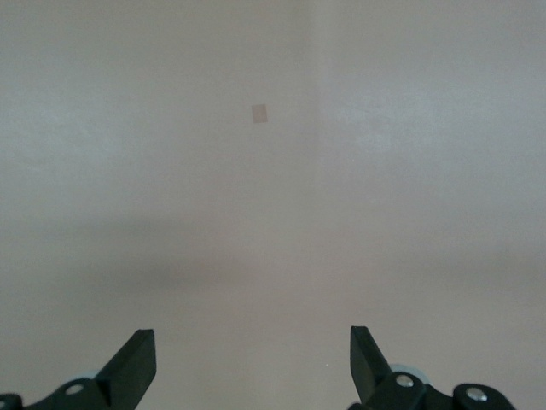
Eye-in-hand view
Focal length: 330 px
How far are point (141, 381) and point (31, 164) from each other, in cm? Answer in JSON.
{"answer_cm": 56.7}
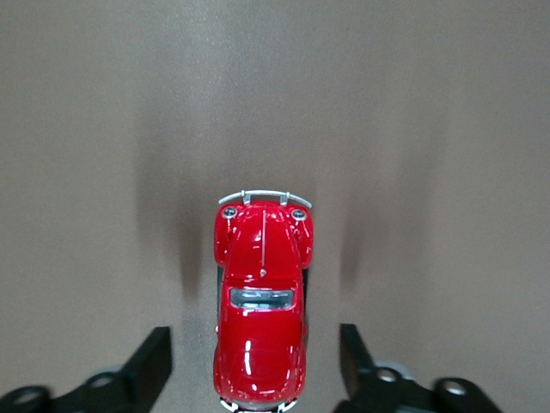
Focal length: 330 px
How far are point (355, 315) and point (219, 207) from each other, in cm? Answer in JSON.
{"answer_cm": 9.0}
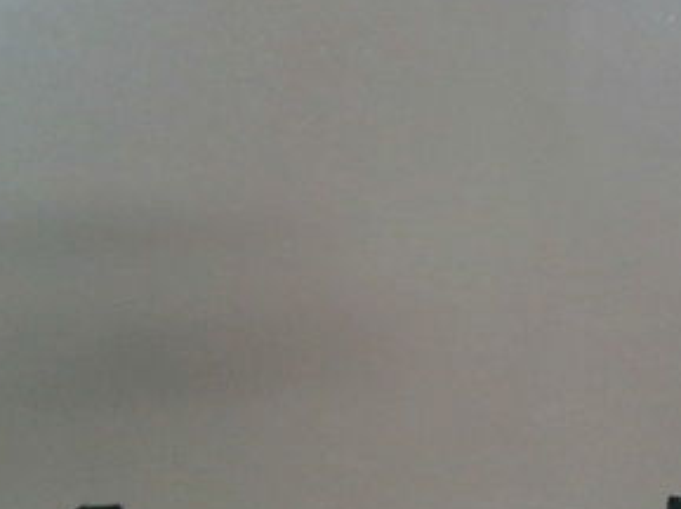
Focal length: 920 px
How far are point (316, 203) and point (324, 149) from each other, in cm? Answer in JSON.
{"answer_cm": 3.5}
